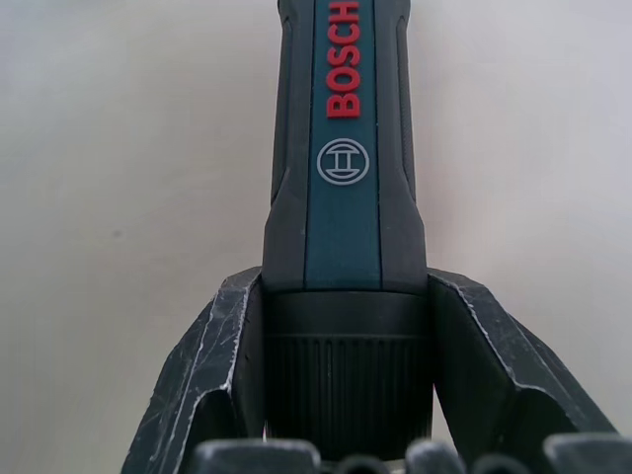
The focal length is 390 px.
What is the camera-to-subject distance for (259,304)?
80 mm

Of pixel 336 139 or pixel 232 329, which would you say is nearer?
pixel 232 329

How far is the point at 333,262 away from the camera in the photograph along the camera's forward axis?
0.256 ft

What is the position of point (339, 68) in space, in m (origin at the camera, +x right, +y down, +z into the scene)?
(0.004, -0.040, 0.090)

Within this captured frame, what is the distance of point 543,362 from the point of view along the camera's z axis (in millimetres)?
61

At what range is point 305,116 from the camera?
89 millimetres

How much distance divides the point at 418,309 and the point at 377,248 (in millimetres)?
15

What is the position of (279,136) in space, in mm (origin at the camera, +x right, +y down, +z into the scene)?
(-10, -24, 93)

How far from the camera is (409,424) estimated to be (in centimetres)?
7.7

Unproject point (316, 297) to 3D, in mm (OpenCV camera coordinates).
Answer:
(-1, 12, 77)

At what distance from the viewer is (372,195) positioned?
0.082m

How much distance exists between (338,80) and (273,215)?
0.036m

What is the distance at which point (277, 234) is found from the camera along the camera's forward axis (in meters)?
0.084

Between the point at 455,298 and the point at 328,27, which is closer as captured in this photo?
the point at 455,298

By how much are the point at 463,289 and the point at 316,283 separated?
0.028 meters

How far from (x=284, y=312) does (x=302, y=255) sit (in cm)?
1.2

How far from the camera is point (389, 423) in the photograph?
75mm

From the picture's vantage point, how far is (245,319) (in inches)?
2.73

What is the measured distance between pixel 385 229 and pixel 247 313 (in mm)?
32

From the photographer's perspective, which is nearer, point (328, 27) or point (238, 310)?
point (238, 310)
